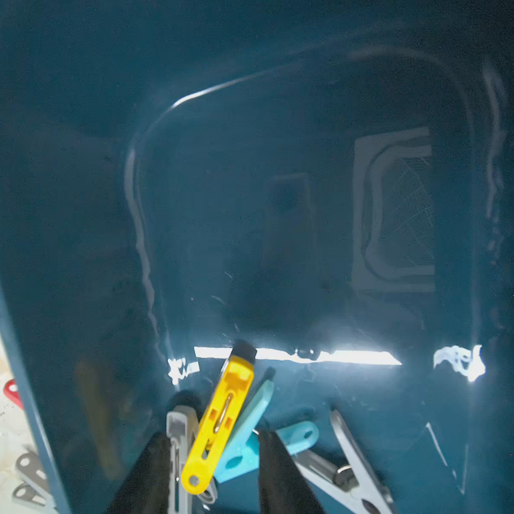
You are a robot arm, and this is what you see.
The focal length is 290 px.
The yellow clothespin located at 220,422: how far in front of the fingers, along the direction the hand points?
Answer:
approximately 25 mm
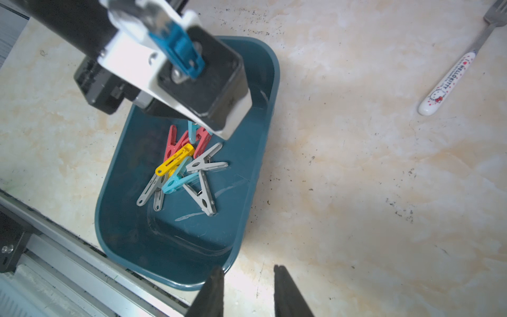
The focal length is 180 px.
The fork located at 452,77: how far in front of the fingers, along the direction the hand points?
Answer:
approximately 146 mm
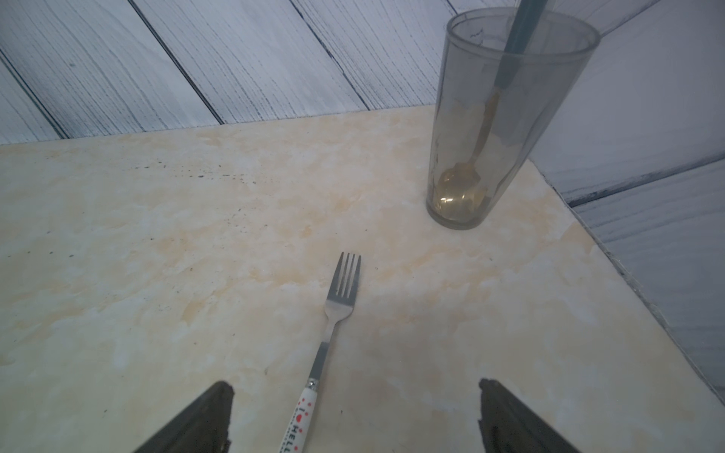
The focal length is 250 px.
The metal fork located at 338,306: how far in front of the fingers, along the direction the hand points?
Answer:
approximately 92 mm
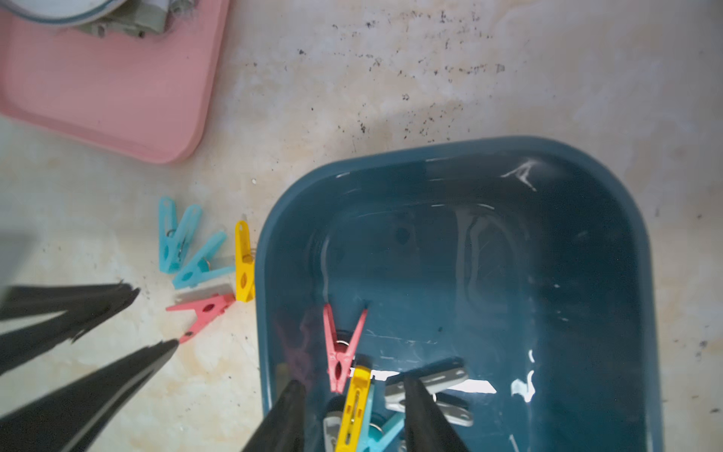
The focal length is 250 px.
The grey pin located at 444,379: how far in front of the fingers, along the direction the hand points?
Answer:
approximately 49 mm
